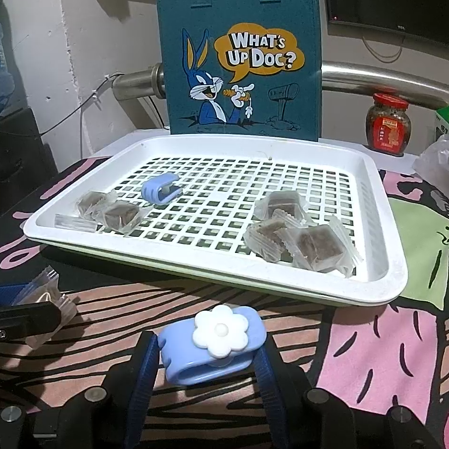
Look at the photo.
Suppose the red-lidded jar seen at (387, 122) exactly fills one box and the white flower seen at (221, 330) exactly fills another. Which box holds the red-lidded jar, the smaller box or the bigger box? The bigger box
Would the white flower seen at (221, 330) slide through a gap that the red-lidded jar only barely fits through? Yes
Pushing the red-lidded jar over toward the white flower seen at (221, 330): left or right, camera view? Left
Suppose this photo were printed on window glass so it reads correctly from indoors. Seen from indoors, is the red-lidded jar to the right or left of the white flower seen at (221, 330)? Right
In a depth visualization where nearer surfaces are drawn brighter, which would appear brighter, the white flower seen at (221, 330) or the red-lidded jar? The white flower
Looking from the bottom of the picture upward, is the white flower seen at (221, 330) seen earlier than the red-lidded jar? Yes
